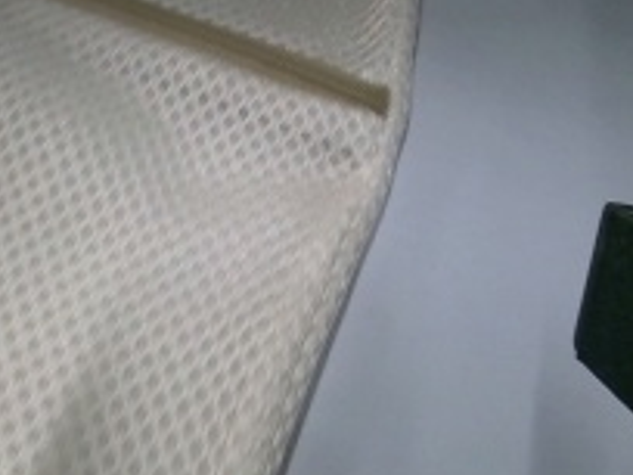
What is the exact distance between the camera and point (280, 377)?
0.441 ft

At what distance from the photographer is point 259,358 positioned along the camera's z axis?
13.6cm

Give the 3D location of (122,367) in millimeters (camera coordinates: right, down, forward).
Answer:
(-39, 26, 130)

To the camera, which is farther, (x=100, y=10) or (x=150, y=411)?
(x=100, y=10)

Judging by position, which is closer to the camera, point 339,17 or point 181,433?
point 181,433

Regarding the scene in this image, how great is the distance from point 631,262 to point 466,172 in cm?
8.2

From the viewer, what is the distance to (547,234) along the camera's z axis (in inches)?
6.65

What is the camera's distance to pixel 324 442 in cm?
13.6

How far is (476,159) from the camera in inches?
6.94

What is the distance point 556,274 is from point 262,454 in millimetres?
82

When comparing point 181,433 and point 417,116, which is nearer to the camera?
point 181,433

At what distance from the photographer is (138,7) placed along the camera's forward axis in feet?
0.561

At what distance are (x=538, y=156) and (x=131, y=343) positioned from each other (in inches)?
4.43

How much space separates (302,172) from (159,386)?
6.0 centimetres

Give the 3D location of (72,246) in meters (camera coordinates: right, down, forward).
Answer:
(-0.052, 0.002, 0.139)

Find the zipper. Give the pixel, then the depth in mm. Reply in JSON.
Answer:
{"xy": [91, 4], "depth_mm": 169}

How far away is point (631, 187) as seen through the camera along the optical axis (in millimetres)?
179

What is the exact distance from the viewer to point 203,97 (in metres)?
0.160
